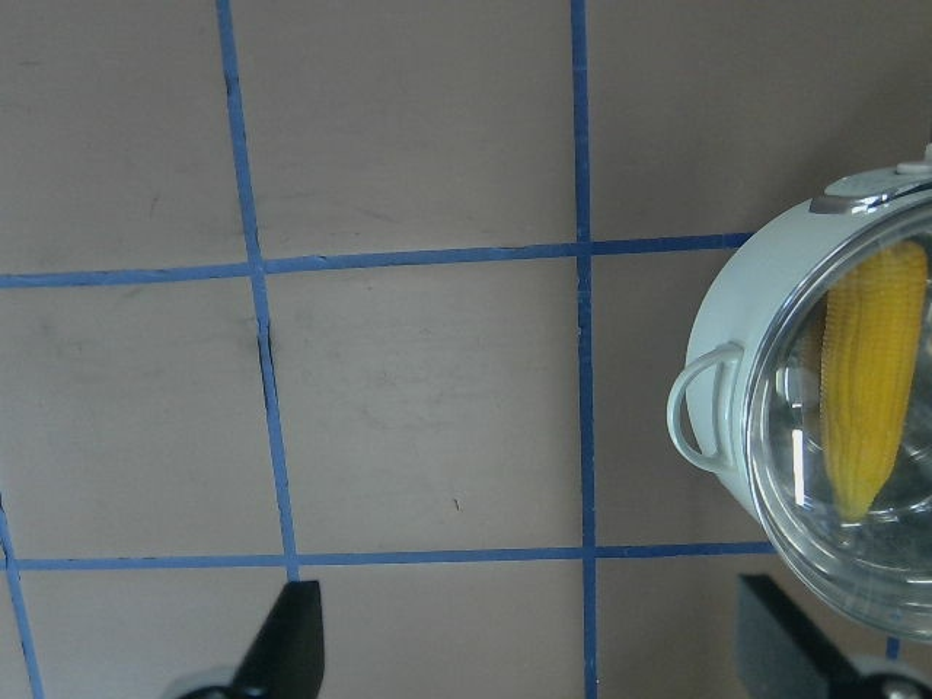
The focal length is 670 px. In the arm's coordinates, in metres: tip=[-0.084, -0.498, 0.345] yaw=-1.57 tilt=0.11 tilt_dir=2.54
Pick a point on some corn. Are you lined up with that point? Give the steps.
Corn: pixel (875, 305)
Spot straight below the gripper: (516, 336)
Offset right in the image ≈ 0.207 m
Offset up in the image ≈ 0.035 m
Image right, in the arm's axes = (cos(yaw), sin(yaw)) = (cos(-1.57), sin(-1.57)) = (0.001, -1.000)
Image up, in the arm's axes = (-sin(yaw), cos(yaw)) = (1.000, 0.001)
Move = offset right * image right + offset up * image up = 0.207 * (0.001, -1.000) + 0.035 * (1.000, 0.001) = (0.035, -0.207) m
Target = tip + move = (-0.084, -0.498) + (0.035, -0.207) = (-0.049, -0.705) m
Length of the move = sqrt(0.035^2 + (-0.207)^2) = 0.210 m
Lined up (within 0.02 m)? 0.210 >= 0.02, so no
